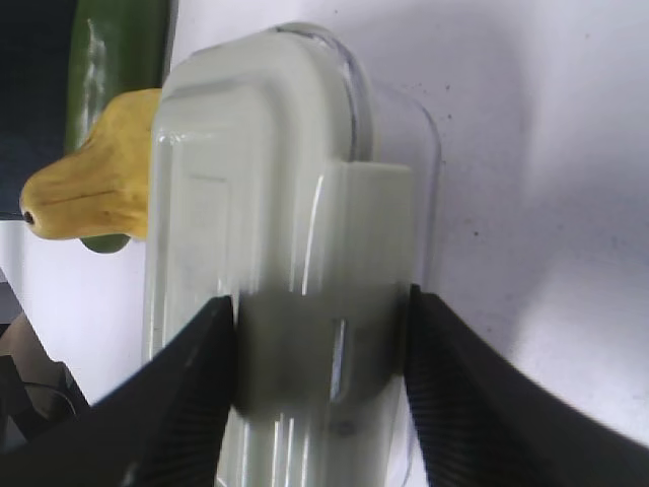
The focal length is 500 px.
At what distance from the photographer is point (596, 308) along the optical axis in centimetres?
12.5

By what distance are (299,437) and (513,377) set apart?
4.8 cm

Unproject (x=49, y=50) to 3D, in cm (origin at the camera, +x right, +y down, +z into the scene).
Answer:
(-15.1, -9.5, 27.4)

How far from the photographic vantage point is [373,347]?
0.339ft

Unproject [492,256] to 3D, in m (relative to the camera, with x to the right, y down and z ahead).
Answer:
(0.048, 0.009, 0.144)

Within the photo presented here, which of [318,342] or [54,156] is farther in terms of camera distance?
[54,156]

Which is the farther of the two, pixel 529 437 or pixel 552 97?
pixel 552 97

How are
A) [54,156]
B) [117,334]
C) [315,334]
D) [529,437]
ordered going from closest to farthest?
1. [529,437]
2. [315,334]
3. [54,156]
4. [117,334]

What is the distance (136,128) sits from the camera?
7.93 inches

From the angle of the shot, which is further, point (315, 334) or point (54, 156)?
point (54, 156)

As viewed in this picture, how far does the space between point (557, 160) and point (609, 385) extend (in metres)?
0.057

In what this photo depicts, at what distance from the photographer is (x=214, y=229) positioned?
125 millimetres

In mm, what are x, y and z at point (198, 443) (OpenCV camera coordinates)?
(-22, 37, 85)

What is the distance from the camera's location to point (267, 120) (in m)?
0.105

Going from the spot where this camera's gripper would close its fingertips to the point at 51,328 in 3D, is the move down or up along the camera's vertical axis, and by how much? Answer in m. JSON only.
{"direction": "down", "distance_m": 0.079}

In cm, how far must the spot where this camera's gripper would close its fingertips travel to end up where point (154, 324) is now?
5.6

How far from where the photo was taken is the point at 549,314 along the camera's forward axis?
0.439 ft

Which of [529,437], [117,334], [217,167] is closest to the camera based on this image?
[529,437]

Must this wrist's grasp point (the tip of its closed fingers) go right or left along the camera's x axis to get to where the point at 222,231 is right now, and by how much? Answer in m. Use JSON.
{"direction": "left", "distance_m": 0.024}

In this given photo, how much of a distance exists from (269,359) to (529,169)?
0.278 feet

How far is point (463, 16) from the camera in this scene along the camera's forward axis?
14.6 cm

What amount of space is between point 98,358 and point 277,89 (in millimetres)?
371

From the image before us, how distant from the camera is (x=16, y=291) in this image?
61.9cm

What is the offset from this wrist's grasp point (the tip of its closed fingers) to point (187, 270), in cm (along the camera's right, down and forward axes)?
(-3.7, -1.3, 1.5)

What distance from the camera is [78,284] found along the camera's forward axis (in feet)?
1.419

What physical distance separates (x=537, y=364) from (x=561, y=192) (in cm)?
4.7

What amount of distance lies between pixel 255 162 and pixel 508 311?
84 millimetres
